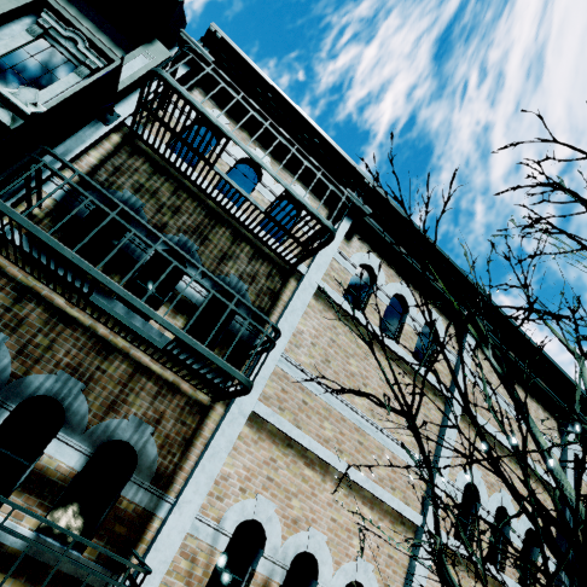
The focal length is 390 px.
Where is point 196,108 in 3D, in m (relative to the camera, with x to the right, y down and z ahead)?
(-1.27, -2.41, 5.07)

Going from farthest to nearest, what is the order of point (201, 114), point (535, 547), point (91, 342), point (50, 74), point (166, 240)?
point (535, 547), point (50, 74), point (201, 114), point (91, 342), point (166, 240)

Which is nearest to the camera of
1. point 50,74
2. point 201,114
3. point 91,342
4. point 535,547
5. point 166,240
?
point 166,240

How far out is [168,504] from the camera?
4662mm

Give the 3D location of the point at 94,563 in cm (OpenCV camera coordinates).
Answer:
(-216, 293, 410)

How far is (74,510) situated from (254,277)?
3883 millimetres

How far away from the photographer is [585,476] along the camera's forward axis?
969cm

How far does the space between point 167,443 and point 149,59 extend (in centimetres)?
572

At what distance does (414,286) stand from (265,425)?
15.3 ft

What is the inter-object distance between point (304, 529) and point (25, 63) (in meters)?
7.63

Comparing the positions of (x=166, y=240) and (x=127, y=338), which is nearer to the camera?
(x=166, y=240)

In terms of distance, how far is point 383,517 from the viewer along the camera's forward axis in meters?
6.24

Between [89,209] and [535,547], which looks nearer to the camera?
[89,209]

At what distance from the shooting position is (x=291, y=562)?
17.7 feet

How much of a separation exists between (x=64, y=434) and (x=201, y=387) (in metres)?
1.68

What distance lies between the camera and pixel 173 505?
182 inches

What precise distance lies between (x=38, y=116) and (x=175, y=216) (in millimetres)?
2129

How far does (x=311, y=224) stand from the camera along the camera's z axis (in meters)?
7.36

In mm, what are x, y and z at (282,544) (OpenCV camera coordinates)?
(-165, 3454, 5247)

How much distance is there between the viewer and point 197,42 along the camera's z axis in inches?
269

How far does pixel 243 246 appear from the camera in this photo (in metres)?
6.44

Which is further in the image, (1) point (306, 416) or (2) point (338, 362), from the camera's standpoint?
(2) point (338, 362)

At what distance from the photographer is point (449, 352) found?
8.38m
